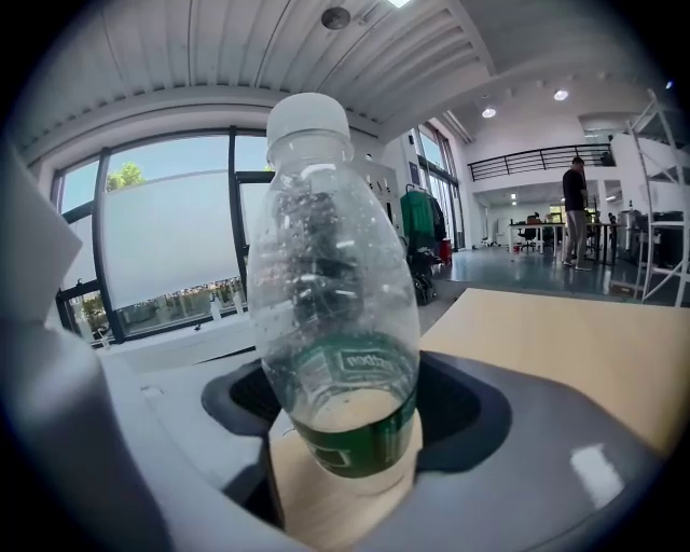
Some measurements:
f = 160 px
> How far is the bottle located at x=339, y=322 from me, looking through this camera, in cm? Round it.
approximately 5 centimetres
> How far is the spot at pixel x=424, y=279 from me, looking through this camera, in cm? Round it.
approximately 201 centimetres
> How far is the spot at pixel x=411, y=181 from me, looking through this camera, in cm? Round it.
approximately 258 centimetres
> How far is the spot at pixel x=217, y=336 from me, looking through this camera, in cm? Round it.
approximately 120 centimetres
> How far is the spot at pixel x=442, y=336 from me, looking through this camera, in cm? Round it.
approximately 25 centimetres
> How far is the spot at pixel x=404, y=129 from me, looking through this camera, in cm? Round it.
approximately 184 centimetres
